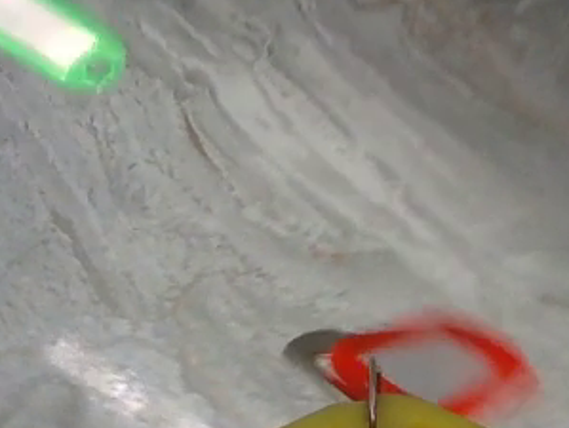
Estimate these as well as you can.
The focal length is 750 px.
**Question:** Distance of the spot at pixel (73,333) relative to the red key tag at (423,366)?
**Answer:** 0.121 m

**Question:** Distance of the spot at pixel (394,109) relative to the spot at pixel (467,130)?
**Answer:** 0.025 m

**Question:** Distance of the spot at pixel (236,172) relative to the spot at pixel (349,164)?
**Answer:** 0.039 m

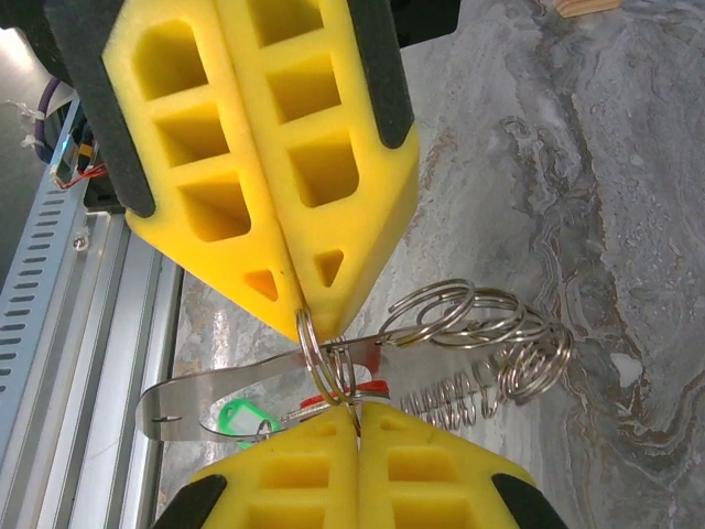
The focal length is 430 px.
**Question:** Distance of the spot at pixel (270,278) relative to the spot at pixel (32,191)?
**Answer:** 0.389 m

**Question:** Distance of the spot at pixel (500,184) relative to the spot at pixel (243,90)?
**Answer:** 0.309 m

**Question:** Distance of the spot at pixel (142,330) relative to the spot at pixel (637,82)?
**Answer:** 0.470 m

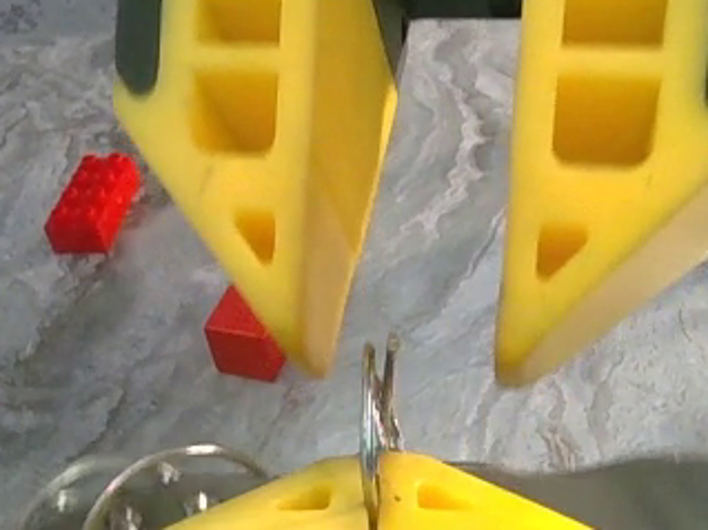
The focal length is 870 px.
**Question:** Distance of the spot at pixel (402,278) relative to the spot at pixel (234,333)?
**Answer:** 0.094 m

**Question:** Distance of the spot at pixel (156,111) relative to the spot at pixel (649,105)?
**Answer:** 0.056 m

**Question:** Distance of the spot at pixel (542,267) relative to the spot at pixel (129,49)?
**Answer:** 0.054 m

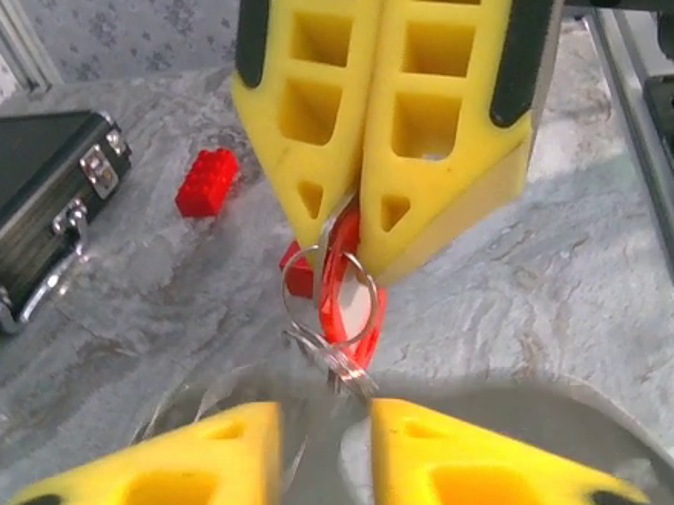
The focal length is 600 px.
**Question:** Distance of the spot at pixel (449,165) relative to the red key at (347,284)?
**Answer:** 0.028 m

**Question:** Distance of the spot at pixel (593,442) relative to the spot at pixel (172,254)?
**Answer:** 0.309 m

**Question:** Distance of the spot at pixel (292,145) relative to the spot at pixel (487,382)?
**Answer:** 0.258 m

